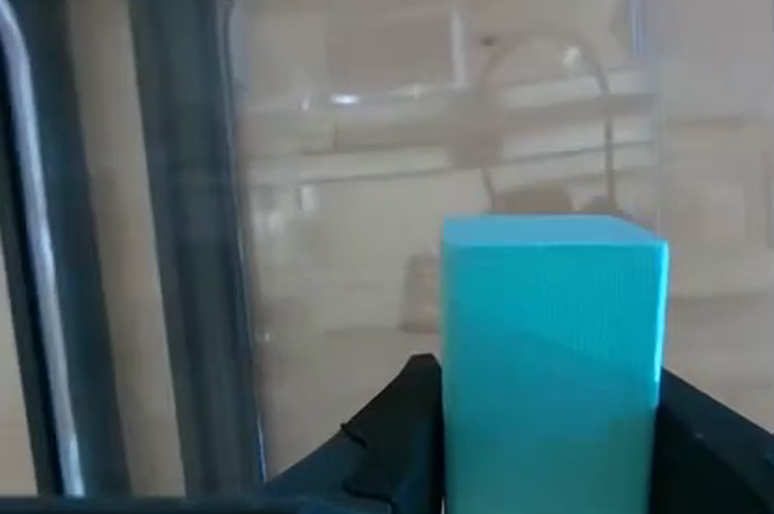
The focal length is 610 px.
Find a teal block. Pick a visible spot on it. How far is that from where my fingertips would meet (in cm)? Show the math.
Where the fingertips would meet: pixel (535, 390), depth ≈ 11.0 cm
Teal block: pixel (554, 278), depth ≈ 8.1 cm
Forward = object depth − fingertip depth = 8.1 − 11.0 = -2.9 cm
Right of the fingertips ≈ 0.0 cm
Down from the fingertips ≈ -2.0 cm
Total distance = √(forward² + right² + down²) = √((-2.9)² + 0.0² + (-2.0)²) = 3.5 cm
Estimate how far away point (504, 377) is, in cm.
8.4
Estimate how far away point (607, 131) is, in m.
0.210
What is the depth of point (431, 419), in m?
0.082
